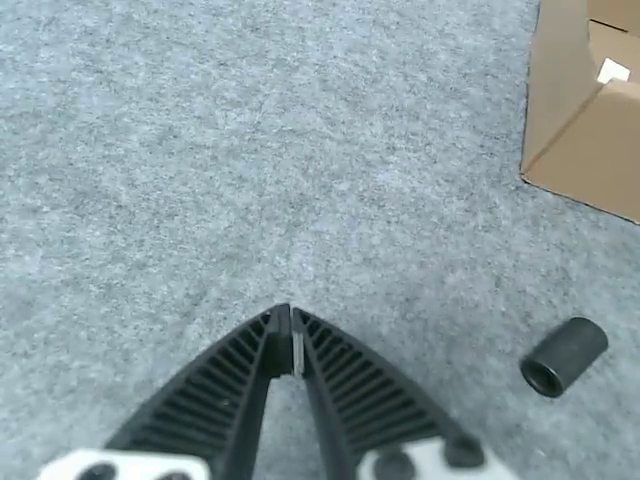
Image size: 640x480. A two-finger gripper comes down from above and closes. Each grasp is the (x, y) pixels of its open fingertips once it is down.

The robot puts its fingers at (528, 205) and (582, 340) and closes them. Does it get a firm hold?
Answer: No

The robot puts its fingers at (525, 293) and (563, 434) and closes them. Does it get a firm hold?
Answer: Yes

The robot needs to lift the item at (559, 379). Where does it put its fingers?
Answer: [[522, 318], [592, 399]]

